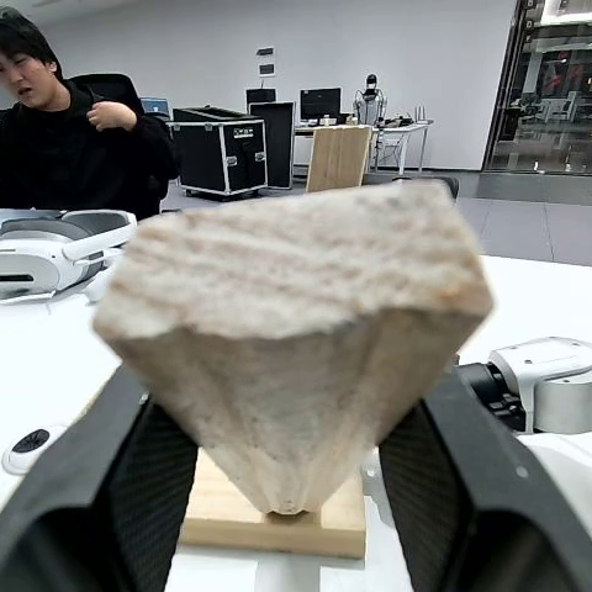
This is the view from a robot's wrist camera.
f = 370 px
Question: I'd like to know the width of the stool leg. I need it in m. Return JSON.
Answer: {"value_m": 0.056}

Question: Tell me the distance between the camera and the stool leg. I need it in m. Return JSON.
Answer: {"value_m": 0.045}

